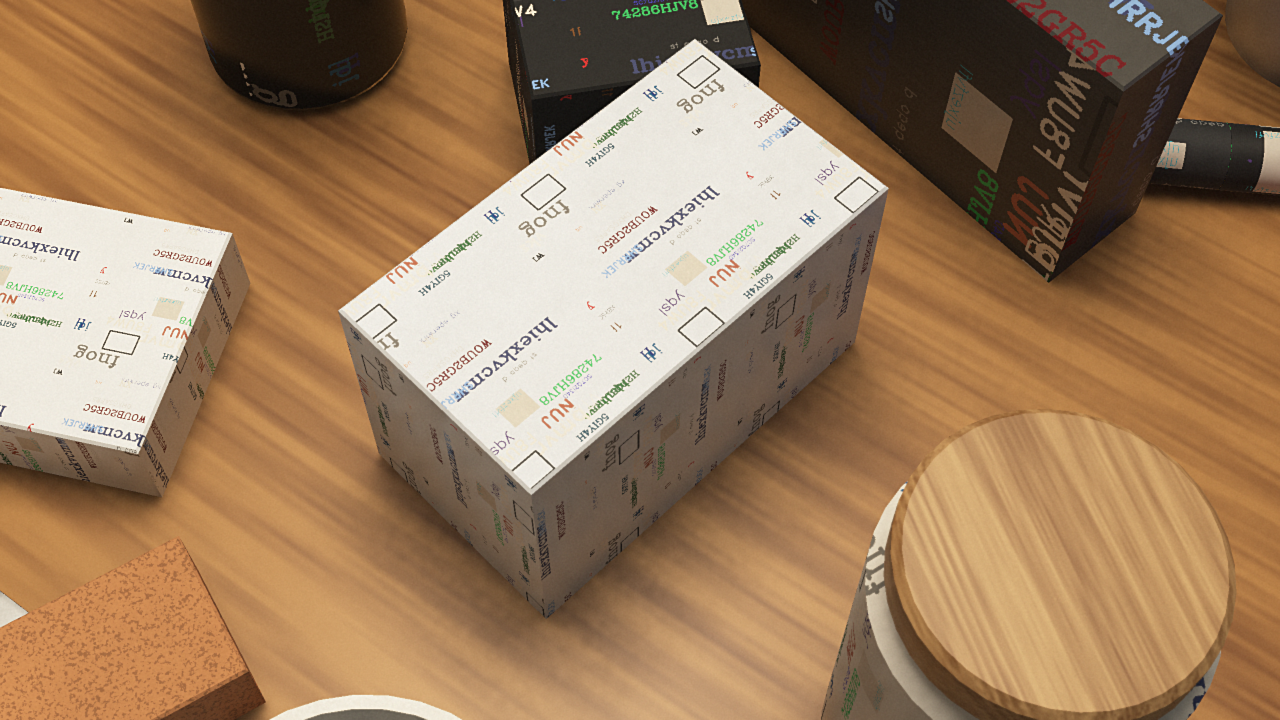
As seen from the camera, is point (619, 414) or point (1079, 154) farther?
point (1079, 154)

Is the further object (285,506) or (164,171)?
(164,171)

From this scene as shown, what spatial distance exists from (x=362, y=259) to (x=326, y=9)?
2.99 inches

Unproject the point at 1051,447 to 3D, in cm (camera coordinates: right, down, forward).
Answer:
(8.4, 1.8, 34.5)

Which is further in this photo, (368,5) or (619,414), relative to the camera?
(368,5)

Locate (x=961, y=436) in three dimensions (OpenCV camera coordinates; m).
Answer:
(0.066, 0.016, 0.346)

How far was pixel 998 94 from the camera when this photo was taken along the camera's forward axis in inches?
18.76

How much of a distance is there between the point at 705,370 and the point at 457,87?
17.6cm

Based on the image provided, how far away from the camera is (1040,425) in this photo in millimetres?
347

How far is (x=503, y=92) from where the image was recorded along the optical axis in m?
0.550

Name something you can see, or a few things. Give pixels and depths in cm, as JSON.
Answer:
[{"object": "box", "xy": [615, 320], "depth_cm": 41.3}, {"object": "jar", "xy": [1038, 582], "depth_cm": 32.9}]

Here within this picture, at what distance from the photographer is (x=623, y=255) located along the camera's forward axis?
0.423 metres

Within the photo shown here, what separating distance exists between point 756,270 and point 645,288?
0.028 metres

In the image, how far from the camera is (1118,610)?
32.7cm

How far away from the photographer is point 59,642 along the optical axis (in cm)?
42.7

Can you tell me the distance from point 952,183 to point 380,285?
0.196 meters

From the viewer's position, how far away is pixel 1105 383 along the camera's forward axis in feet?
1.625

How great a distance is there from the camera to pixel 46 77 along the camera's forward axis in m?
0.553
